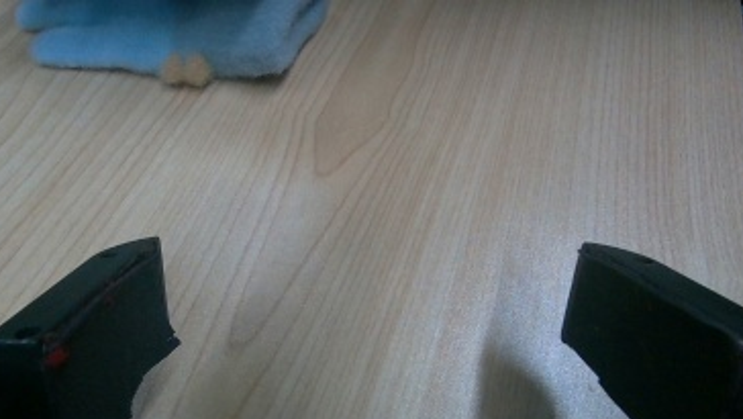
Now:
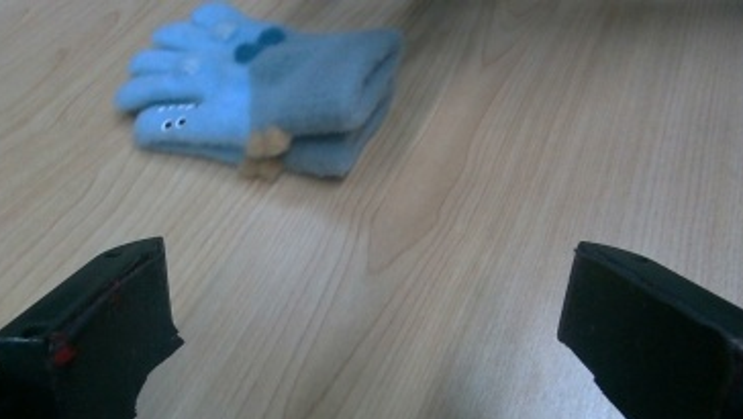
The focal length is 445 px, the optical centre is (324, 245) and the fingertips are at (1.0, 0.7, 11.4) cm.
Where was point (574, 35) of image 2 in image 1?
out of view
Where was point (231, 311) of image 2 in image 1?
[161, 229]
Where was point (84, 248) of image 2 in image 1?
out of view
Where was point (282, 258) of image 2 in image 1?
[217, 168]
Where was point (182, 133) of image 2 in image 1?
[92, 57]
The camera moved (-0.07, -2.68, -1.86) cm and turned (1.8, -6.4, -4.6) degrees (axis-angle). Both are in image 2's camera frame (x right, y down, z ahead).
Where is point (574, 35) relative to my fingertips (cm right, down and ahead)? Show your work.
Match in image 1: out of view, so can't triangulate
Depth ≈ 22.2 cm
Right of the camera ≈ 12.6 cm
Down from the camera ≈ -10.6 cm
From the fingertips = (right, down, depth) − fingertips = (12.6, -10.6, 22.2) − (1.0, 0.7, 11.4) = (11.6, -11.3, 10.8) cm
Would the fingertips close on that exact spot? no
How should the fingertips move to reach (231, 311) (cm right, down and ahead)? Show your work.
Match in image 1: (161, 229)
Lens distortion: small
With the camera's turn undone = (161, 229) rotated by (-1.8, 6.4, 4.6) degrees = (217, 233)
Parallax in y = 233 − 311 = -78 px
Pixels from centre = 233 − 245 = -12 px
Depth = (focal length × move down − pixels from centre × move ahead) / parallax = (445 × (-2.68) − (-12) × (-1.86)) / (-78) = (-1192.6 − 22.32) / (-78) = -1214.92 / (-78) = 15.6 cm
Right of the camera = (x − centre x) × depth / focal length = (231 − 324) × 15.6 / 445 = -3.3 cm
Down from the camera = (y − centre y) × depth / focal length = (311 − 245) × 15.6 / 445 = 2.3 cm
From the fingertips = (right, down, depth) − fingertips = (-3.3, 2.3, 15.6) − (1.0, 0.7, 11.4) = (-4.3, 1.6, 4.2) cm
Would the fingertips close on that exact spot? no
